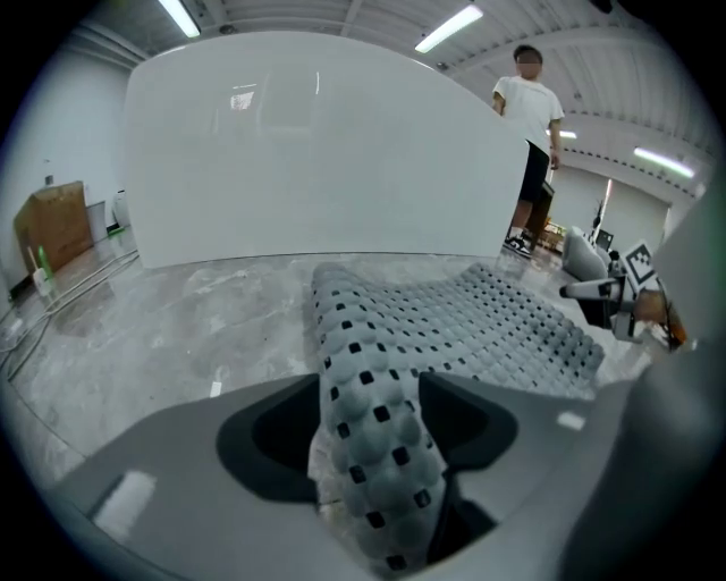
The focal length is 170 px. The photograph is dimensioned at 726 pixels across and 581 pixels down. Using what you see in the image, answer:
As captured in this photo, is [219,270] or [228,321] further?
[219,270]

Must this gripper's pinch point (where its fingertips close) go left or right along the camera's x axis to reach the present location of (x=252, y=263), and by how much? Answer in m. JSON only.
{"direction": "left", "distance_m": 0.265}

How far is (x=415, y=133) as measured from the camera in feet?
1.08

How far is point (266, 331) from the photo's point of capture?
19.3 cm

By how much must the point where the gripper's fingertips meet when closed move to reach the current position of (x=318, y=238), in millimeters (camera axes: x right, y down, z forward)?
(-132, -183, 298)

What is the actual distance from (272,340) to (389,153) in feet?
1.48

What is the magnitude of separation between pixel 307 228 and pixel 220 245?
22.1cm

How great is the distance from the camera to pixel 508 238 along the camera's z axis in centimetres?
106.0

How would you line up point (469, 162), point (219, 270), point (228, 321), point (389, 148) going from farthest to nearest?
point (469, 162), point (389, 148), point (219, 270), point (228, 321)

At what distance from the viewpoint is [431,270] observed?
0.42 meters

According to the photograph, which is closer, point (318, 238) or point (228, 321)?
point (228, 321)

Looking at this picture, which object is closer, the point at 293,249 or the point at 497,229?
the point at 293,249

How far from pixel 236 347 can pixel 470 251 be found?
75.2 cm

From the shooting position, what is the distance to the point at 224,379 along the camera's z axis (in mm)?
131

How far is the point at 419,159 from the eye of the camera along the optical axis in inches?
14.63

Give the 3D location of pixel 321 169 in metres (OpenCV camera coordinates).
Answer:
(-0.102, -0.267, 0.324)

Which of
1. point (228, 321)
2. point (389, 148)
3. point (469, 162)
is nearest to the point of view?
point (228, 321)

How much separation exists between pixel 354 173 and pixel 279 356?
1.296ft

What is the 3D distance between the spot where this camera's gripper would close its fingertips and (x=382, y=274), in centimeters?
27.5

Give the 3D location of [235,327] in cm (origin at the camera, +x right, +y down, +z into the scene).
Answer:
(-17.2, 4.7, 18.8)

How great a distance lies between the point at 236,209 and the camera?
30.6cm

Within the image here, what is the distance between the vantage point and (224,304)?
219mm

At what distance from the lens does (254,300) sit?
0.24m

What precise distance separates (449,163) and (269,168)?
0.47m

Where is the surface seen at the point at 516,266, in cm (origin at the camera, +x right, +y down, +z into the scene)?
(72.1, -12.1, 67.7)

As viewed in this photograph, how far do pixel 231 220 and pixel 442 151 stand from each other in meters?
0.56
